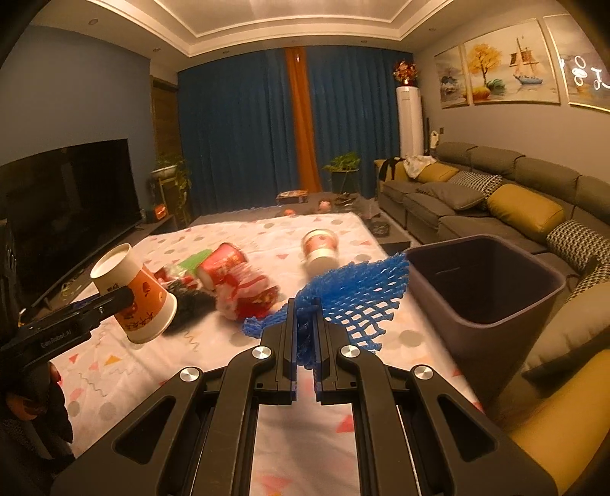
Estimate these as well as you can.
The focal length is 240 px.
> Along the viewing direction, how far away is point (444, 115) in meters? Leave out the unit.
2.25
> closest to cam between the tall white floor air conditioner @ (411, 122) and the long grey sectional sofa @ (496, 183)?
long grey sectional sofa
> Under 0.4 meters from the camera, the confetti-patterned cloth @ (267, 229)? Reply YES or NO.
NO
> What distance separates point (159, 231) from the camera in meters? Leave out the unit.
1.96
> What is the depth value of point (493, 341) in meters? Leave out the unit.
0.18
